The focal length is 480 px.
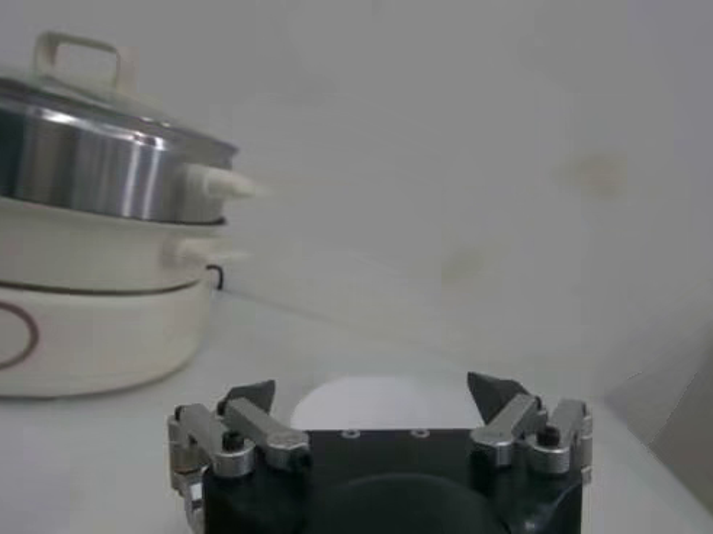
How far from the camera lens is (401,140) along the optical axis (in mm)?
713

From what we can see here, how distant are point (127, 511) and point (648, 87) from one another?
77.4cm

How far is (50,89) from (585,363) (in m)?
0.732

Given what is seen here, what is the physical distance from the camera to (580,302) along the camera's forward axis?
0.711 m

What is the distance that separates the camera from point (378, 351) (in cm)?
67.5

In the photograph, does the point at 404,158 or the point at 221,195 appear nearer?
the point at 221,195

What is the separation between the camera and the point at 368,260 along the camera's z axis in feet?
2.433

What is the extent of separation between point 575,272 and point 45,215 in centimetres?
66.0

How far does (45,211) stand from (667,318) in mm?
773

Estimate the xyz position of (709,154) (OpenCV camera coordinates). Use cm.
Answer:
(49.2, -15.7, 66.8)

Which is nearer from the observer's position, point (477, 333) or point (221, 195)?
point (221, 195)

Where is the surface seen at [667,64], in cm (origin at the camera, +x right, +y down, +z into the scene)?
(42.8, -27.9, 66.1)

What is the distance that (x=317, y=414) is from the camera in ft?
1.325

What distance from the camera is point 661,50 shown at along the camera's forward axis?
65.9cm

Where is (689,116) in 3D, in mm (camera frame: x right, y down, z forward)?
(462, -208, 666)

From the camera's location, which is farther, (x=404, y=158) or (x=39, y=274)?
(x=404, y=158)

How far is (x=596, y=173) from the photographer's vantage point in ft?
2.254

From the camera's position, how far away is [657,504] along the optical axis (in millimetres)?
432

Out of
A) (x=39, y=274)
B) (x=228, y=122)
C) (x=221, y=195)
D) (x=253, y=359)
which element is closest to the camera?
(x=39, y=274)

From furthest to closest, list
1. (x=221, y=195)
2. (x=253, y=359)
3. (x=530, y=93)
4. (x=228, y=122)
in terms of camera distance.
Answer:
(x=228, y=122) → (x=530, y=93) → (x=253, y=359) → (x=221, y=195)

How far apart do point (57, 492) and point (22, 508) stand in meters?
0.020

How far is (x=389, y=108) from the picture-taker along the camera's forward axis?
2.335 feet

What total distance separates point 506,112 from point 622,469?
48.0 cm
